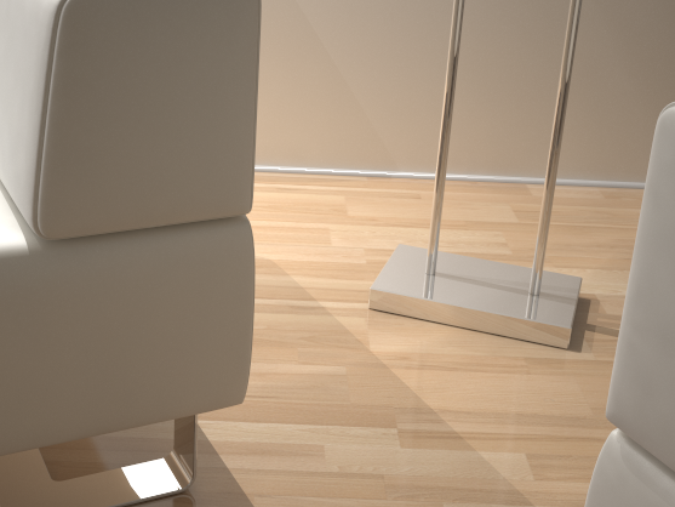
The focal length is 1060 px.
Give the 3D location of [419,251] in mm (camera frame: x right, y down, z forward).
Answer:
(130, -4, 1705)

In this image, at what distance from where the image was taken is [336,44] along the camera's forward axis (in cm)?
201

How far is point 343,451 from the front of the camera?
4.11ft

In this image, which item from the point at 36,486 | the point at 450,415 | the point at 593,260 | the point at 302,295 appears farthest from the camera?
the point at 593,260

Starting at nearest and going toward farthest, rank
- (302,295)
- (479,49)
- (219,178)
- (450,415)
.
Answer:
(219,178) → (450,415) → (302,295) → (479,49)

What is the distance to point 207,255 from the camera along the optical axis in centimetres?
89

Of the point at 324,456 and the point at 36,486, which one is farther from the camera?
the point at 324,456

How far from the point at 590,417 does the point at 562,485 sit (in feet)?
0.52

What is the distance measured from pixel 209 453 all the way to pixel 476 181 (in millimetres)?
1061

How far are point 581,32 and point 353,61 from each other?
436 millimetres

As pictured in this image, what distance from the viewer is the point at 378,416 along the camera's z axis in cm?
133

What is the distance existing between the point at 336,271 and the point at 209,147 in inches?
34.1

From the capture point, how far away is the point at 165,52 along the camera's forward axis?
2.61 ft

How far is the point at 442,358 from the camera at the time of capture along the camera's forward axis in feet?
4.82

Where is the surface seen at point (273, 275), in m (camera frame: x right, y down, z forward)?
(-0.10, 0.03, 1.67)

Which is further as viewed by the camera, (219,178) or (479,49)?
(479,49)

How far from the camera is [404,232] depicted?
186cm

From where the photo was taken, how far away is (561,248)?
1.85 metres

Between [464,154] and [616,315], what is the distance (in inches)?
23.1

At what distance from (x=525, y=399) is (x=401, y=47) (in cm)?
86

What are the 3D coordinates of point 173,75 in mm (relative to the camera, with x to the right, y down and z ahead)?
(-126, -137, 806)

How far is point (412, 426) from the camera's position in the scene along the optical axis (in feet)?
4.31
